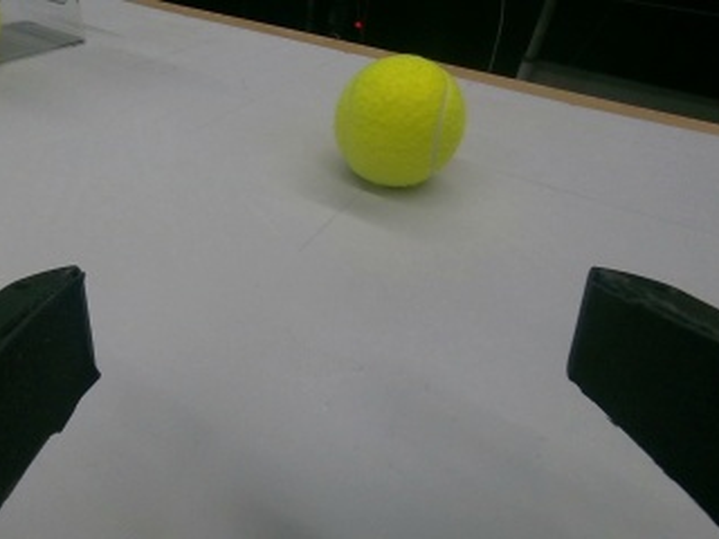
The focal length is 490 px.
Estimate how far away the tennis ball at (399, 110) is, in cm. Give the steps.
True size ≈ 6.2 cm
Edge pixels: (399, 55), (399, 185)
Apparent size = 185 − 55 = 130 px
Depth = focal length × true size / apparent size = 490 × 6.2 / 130 = 23.4 cm
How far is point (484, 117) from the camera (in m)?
0.35
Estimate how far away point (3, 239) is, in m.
0.22
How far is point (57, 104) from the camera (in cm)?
33.0
